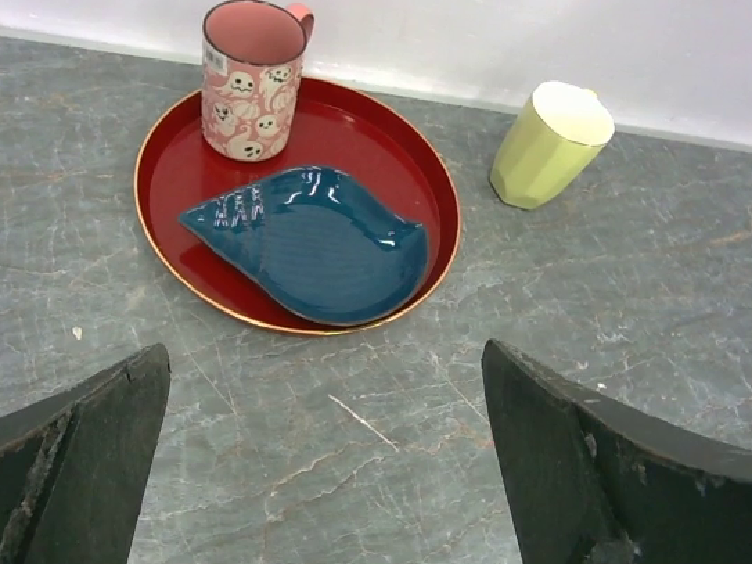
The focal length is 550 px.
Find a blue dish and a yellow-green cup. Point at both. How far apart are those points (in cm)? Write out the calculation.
Blue dish: pixel (310, 237), depth ~ 48.6 cm
Yellow-green cup: pixel (550, 142), depth ~ 49.2 cm
Difference in the image plane ~ 23.5 cm
Depth difference = 49.2 - 48.6 = 0.6 cm
Total distance = sqrt(difference in the image plane**2 + depth difference**2) = sqrt(23.5**2 + 0.6**2) = 23.5 cm
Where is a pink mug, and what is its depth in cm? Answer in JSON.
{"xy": [248, 78], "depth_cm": 43.9}
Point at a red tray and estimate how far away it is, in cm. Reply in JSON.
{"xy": [421, 175], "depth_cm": 57.2}
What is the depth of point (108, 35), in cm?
58.9
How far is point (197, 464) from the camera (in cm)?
38.7
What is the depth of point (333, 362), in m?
0.45
